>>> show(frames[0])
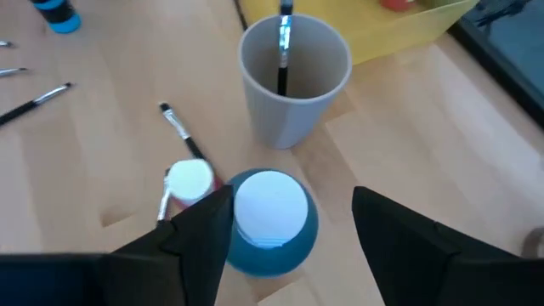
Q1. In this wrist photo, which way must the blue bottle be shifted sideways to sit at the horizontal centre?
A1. right

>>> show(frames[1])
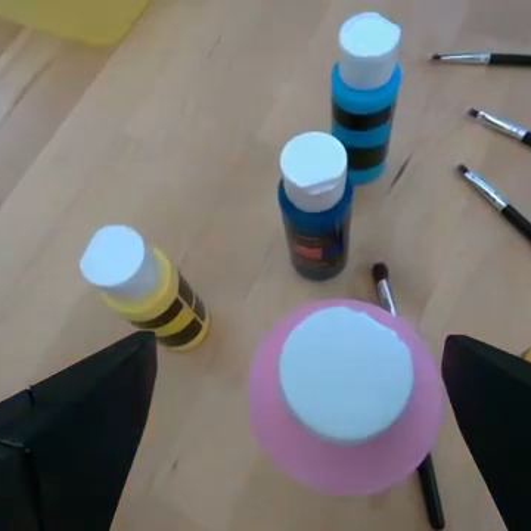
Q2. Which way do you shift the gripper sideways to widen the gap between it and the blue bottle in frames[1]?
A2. left

